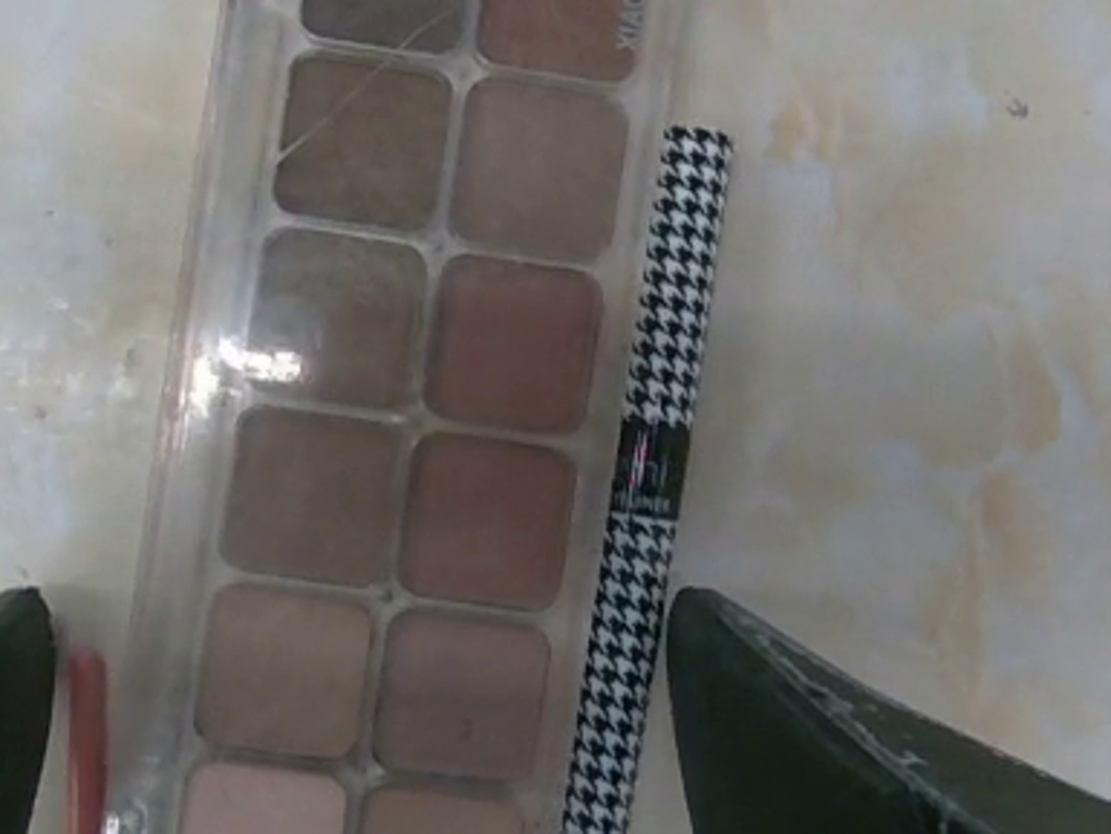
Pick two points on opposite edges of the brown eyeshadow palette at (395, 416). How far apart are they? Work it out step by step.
Physical size ~ 5.4 cm
Edges: (173, 383), (612, 449)
Apparent size = sqrt((612 - 173)**2 + (449 - 383)**2) = 444 px
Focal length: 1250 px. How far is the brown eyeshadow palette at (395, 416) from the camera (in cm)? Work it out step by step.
Distance from the camera = focal length * physical size / apparent size = 1250 * 5.4 / 444 = 15.2 cm
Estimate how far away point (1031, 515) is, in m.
0.155
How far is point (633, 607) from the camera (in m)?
0.152
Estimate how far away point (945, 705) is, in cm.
15.5
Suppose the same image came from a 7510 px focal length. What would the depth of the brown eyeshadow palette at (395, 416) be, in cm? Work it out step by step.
Distance from the camera = focal length * physical size / apparent size = 7510 * 5.4 / 444 = 91.3 cm
